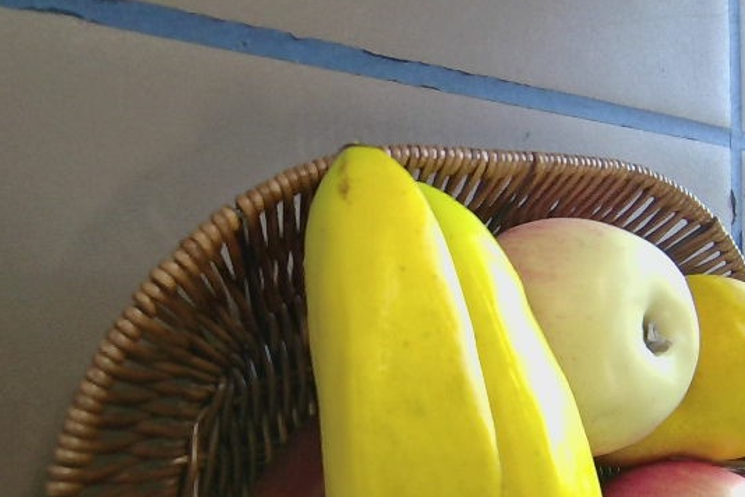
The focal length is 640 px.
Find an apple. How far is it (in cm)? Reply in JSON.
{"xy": [610, 299], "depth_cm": 19.4}
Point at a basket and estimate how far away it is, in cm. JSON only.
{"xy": [197, 386], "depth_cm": 19.8}
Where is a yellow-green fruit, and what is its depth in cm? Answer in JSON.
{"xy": [740, 404], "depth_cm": 23.7}
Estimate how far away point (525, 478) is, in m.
0.152
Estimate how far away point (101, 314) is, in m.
0.195
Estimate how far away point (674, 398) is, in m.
0.206
